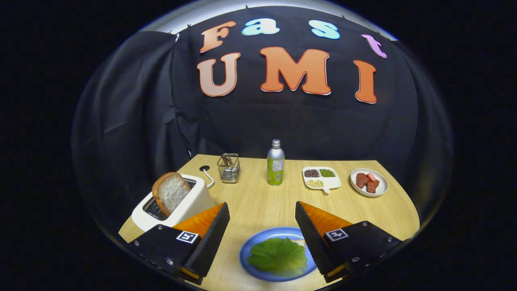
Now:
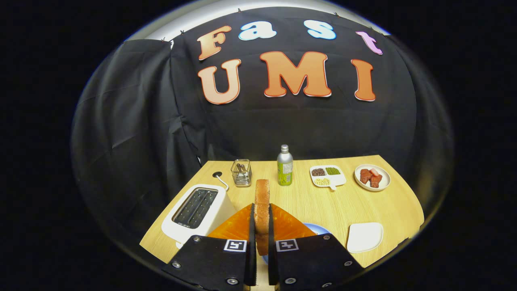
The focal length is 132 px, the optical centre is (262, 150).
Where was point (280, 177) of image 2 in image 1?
[269, 175]
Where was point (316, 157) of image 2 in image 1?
[311, 158]
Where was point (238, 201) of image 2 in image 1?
[222, 198]
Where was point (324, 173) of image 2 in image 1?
[317, 174]
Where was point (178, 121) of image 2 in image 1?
[172, 112]
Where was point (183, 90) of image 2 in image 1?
[181, 81]
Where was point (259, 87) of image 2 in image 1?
[256, 81]
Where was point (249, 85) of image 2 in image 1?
[246, 79]
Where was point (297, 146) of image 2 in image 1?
[291, 145]
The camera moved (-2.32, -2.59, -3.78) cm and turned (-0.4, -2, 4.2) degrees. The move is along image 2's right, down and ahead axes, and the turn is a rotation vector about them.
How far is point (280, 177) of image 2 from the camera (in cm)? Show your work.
Same point in image 1: (269, 175)
Lens distortion: small
With the camera's turn undone = (269, 175) rotated by (0.4, 2, -4.2) degrees = (275, 173)
Parallax in x = 275 - 280 = -5 px, too small to triangulate
Depth by eye ~ 53.0 cm
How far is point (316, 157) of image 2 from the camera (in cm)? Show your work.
Same point in image 1: (311, 158)
Lens distortion: small
With the camera's turn undone = (311, 158) rotated by (0.4, 2, -4.2) degrees = (317, 153)
Parallax in y = 153 - 157 = -4 px, too small to triangulate
Depth by eye ~ 77.4 cm
